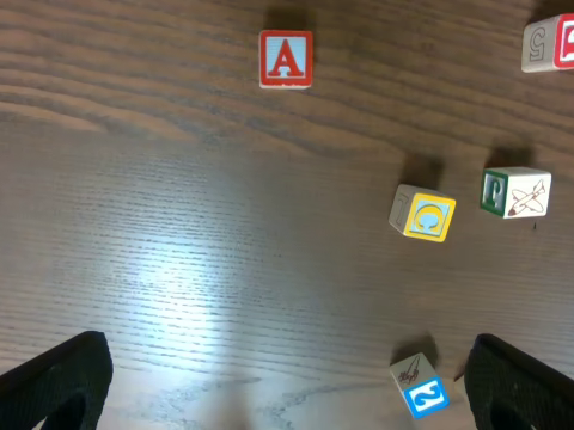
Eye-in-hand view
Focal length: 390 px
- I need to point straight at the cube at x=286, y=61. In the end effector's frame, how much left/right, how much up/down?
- right by 0.1 centimeters, up by 5.4 centimeters
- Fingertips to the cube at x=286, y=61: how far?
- about 17.3 centimeters
